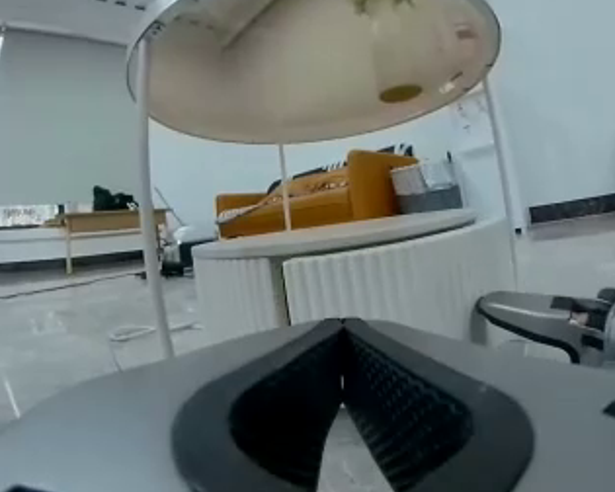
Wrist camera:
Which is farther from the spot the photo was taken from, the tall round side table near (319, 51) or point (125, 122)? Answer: point (125, 122)
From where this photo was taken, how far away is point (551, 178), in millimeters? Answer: around 1258 millimeters
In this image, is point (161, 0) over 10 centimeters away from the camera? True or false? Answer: true
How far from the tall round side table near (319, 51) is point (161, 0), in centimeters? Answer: around 18.3 centimeters
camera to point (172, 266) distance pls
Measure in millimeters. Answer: around 1479 millimeters
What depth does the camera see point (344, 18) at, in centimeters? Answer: around 23.7 centimeters
